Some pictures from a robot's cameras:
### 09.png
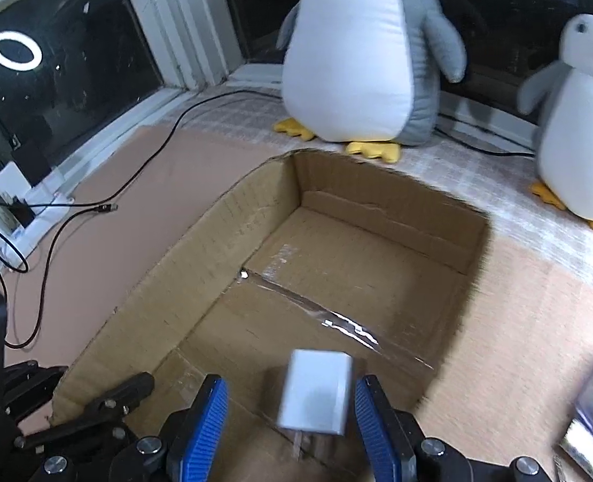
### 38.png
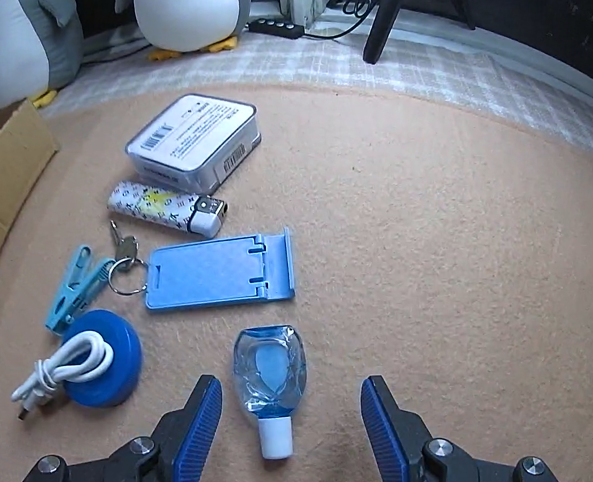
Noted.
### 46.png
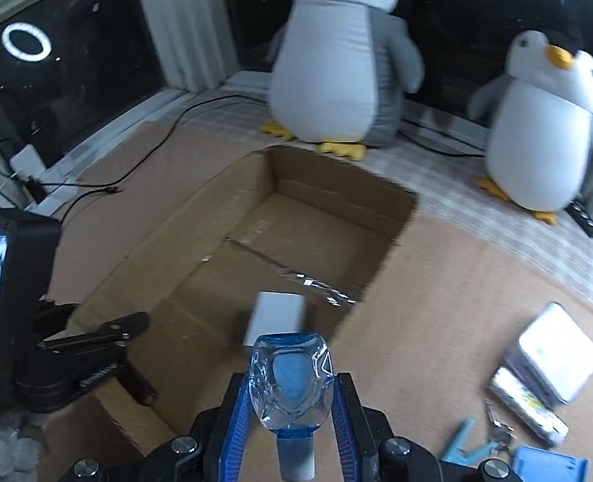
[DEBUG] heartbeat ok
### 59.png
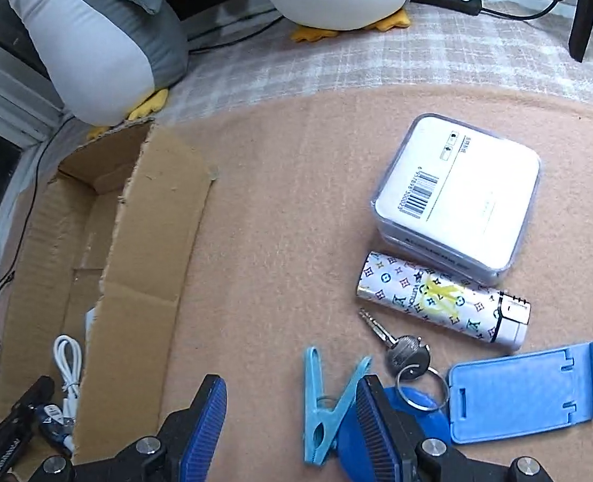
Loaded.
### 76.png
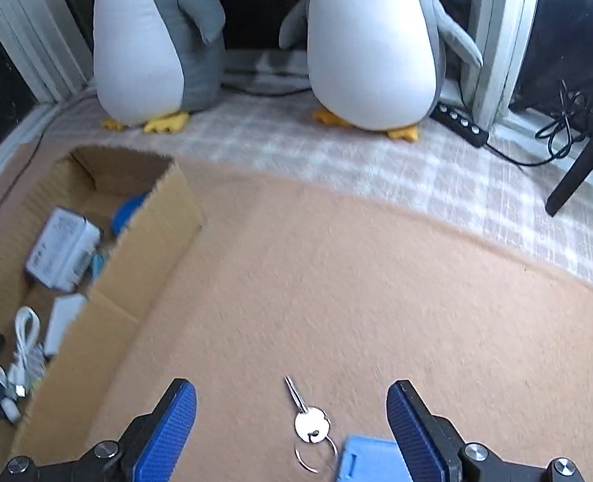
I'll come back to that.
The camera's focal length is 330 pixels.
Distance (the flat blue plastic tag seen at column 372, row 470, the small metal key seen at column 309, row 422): 47 mm
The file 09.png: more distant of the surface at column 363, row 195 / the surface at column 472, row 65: the surface at column 472, row 65
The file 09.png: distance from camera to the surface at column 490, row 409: 161 mm
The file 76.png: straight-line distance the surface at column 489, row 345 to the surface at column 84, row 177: 390 mm
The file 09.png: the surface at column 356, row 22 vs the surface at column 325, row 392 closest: the surface at column 325, row 392
